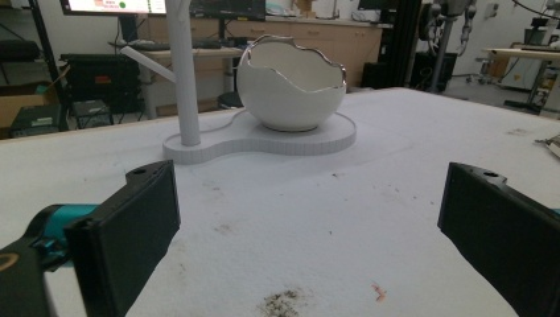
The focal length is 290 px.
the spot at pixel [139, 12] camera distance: 144.4 centimetres
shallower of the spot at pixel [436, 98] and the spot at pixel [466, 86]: the spot at pixel [436, 98]
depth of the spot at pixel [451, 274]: 17.5 centimetres
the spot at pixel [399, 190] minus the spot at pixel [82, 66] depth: -190.7 centimetres
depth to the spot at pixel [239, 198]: 24.1 centimetres
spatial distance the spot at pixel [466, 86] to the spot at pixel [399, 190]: 461.5 centimetres
